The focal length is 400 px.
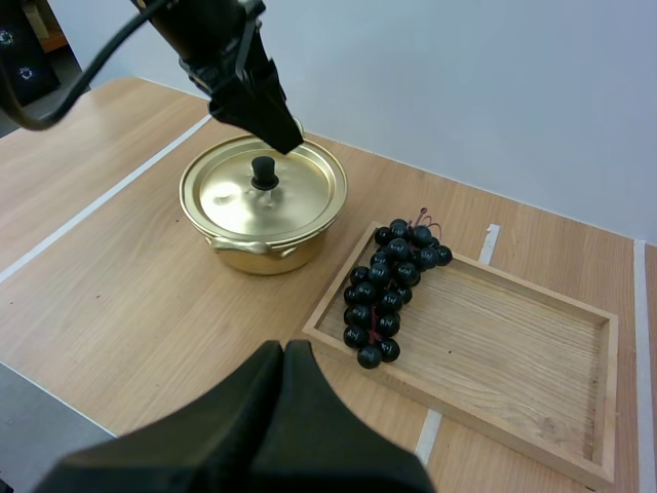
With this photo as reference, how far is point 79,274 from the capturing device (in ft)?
1.388

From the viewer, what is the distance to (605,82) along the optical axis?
39.0 cm

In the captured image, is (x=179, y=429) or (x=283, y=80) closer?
(x=179, y=429)

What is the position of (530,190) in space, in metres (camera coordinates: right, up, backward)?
(0.253, 0.076, -0.505)

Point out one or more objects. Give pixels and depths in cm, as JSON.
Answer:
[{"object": "tray", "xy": [513, 340], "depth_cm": 38.0}, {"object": "pot", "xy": [264, 211], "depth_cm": 38.7}, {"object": "grapes", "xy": [390, 289], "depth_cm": 37.2}]

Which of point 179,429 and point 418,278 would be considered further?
point 418,278

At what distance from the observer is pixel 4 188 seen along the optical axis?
0.504m

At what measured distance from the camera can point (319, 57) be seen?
51.3 cm

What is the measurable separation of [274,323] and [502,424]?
21.7cm

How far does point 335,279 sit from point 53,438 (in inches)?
33.68

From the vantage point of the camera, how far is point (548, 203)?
0.507 metres

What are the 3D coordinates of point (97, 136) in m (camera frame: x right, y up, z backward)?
(-0.347, 0.169, -0.586)

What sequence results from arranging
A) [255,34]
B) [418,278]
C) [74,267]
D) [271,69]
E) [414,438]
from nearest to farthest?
[255,34], [271,69], [414,438], [418,278], [74,267]

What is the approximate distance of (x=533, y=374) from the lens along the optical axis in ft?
1.174

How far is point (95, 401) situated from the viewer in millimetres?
338

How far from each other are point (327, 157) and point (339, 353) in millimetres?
215

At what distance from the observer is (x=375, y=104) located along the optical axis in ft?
1.720

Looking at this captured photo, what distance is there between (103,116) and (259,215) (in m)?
0.410
